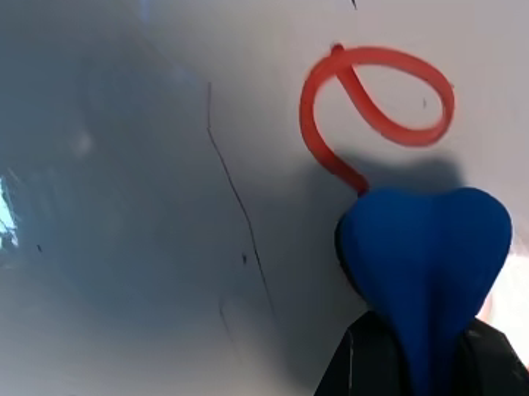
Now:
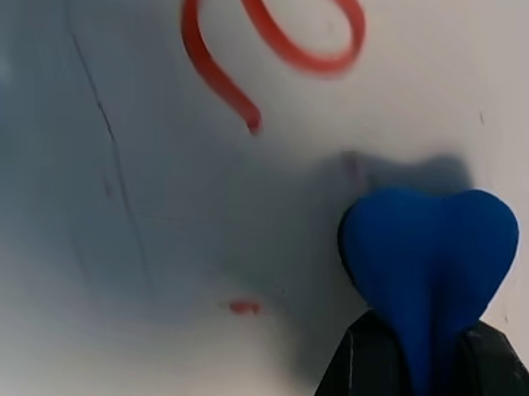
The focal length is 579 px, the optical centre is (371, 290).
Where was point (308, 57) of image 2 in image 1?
[407, 132]
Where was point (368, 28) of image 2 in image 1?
[456, 101]
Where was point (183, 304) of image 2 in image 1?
[314, 353]
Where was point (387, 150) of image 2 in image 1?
hidden
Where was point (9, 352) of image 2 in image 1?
out of view
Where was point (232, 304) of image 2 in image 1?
hidden
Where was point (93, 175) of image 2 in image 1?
[235, 253]
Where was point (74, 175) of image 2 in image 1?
[220, 255]
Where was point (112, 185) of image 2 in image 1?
[251, 259]
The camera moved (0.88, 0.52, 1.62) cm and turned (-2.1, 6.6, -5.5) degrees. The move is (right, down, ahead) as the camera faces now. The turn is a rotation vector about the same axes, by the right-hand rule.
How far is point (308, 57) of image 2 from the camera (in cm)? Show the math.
Same point in image 1: (407, 132)
Lens distortion: small
Without the rotation = (407, 132) rotated by (2.1, -6.6, 5.5) degrees = (356, 110)
Disparity in y = 110 - 57 = 53 px
Pixels from centre = 110 - 290 = -180 px
Depth = (focal length * move down - pixels from centre * move ahead) / disparity = (579 * 0.52 - (-180) * 1.62) / 53 = (301.08 - (-291.6)) / 53 = 592.68 / 53 = 11.2 cm
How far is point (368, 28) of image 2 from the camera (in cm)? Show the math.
Same point in image 1: (456, 101)
Lens distortion: small
Without the rotation = (456, 101) rotated by (2.1, -6.6, 5.5) degrees = (408, 86)
Disparity in y = 86 - 28 = 58 px
Pixels from centre = 86 - 290 = -204 px
Depth = (focal length * move down - pixels from centre * move ahead) / disparity = (579 * 0.52 - (-204) * 1.62) / 58 = (301.08 - (-330.48)) / 58 = 631.56 / 58 = 10.9 cm
